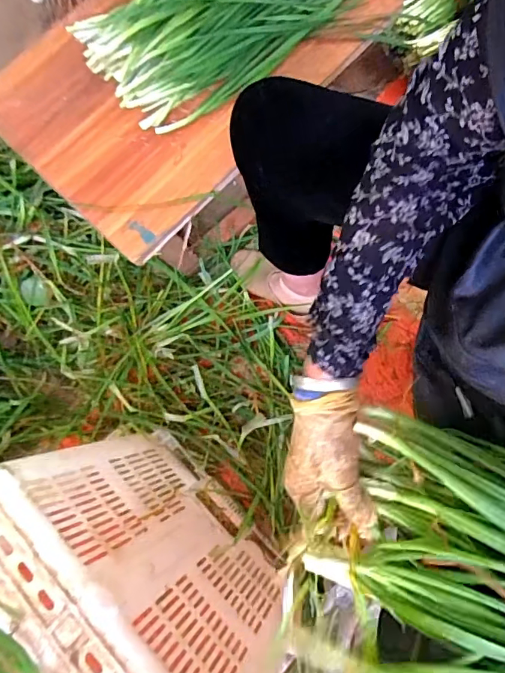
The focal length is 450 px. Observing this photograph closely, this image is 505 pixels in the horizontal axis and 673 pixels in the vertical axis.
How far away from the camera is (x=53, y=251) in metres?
0.892

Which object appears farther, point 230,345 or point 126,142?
point 230,345

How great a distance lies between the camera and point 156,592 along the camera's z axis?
1.825 ft

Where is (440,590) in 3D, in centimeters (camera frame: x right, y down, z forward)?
(14.9, 19.2, 33.8)

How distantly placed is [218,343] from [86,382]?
0.240 metres

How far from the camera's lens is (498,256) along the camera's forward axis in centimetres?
35.1

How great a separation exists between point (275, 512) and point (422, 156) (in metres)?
0.624

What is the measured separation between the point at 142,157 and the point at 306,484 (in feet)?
1.625

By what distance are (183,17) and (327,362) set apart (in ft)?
1.631

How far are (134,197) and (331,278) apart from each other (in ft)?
1.245

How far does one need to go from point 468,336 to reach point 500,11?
0.771 ft

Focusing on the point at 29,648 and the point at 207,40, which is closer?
the point at 29,648

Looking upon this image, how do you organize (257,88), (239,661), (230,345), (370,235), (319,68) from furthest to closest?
1. (230,345)
2. (319,68)
3. (239,661)
4. (257,88)
5. (370,235)

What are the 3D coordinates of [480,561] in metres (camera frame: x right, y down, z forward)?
(0.178, 0.169, 0.329)

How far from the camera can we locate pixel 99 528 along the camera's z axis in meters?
0.580

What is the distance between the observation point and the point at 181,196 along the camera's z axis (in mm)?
622

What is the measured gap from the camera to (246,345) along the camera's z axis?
0.835m

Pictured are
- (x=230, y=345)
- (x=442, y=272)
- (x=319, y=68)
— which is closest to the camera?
(x=442, y=272)

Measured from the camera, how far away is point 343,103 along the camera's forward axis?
1.457ft

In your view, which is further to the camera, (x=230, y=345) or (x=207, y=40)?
(x=230, y=345)

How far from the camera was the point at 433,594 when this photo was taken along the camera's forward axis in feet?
1.113

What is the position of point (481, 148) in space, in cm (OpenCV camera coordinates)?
(15.8, -12.9, 27.4)

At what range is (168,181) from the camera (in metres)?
0.633
